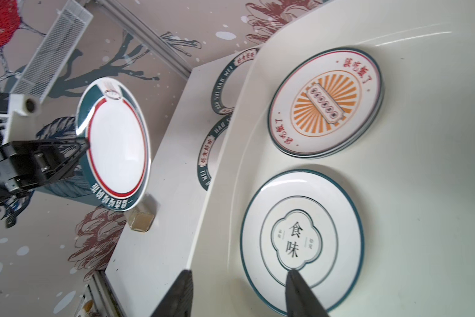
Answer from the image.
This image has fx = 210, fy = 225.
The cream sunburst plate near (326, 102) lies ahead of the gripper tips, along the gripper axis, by 11 inches.
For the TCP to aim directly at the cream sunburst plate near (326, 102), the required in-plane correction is 5 inches right and 1 inch up.
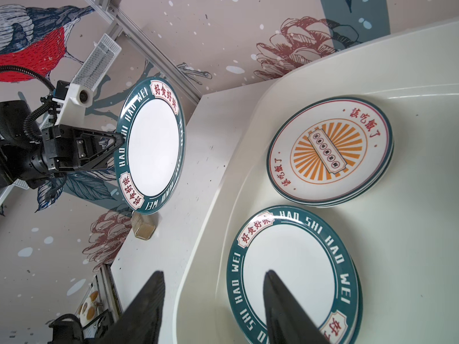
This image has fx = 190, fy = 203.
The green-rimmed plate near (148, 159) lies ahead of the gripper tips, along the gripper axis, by 8 inches.
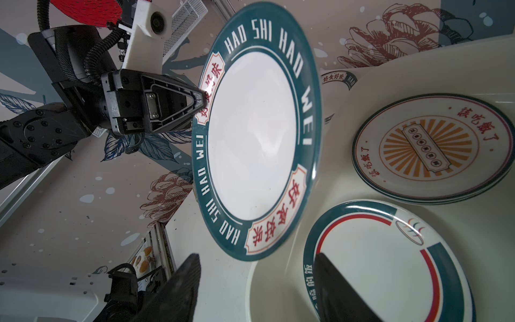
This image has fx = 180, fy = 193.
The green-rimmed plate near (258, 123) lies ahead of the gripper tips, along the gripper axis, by 3 inches.
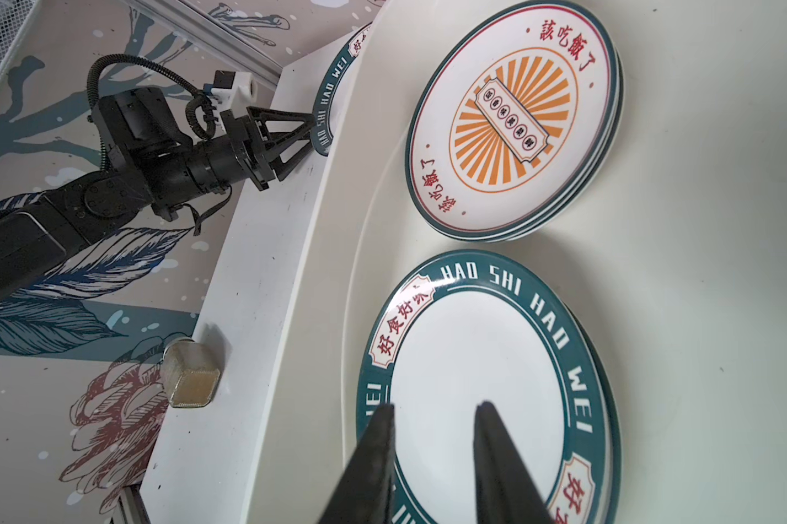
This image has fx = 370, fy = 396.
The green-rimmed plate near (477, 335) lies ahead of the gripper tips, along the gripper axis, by 5 inches.
